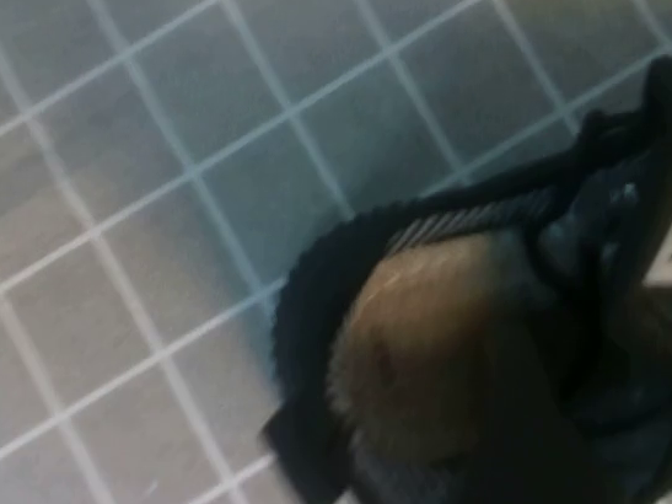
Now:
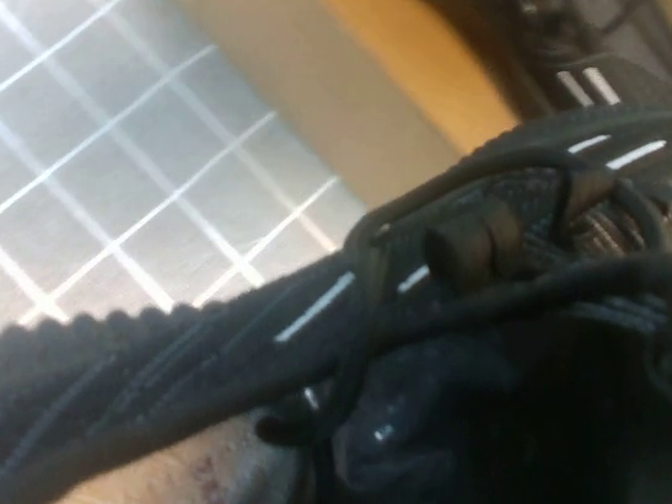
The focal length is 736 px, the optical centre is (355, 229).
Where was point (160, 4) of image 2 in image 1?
out of view
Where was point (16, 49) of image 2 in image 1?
out of view
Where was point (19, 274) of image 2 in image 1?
[533, 63]
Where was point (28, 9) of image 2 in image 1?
out of view
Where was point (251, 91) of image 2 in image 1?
out of view
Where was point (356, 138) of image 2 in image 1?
out of view
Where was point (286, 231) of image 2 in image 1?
out of view
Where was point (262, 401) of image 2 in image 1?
on the gripper
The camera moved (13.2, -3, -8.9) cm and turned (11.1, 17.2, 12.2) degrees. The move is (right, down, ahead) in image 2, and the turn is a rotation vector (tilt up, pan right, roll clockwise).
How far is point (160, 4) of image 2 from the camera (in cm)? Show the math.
Match in image 1: out of view, so can't triangulate
Depth by eye ~ 39.2 cm
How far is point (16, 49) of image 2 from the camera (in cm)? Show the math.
Match in image 1: out of view, so can't triangulate
Depth by eye ~ 37.2 cm
